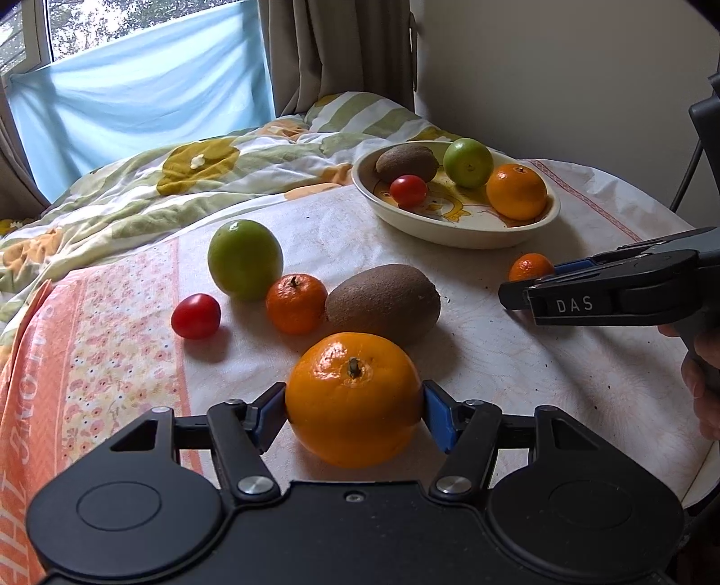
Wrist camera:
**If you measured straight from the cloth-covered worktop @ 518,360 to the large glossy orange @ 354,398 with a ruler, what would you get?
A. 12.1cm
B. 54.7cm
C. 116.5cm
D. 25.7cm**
A

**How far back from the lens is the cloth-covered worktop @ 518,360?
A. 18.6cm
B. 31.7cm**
A

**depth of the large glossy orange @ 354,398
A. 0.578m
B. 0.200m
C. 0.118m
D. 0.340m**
C

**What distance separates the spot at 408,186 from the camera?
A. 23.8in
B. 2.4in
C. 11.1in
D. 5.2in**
C

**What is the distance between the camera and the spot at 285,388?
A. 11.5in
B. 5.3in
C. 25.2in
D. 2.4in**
B

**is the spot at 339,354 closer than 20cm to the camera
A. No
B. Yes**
B

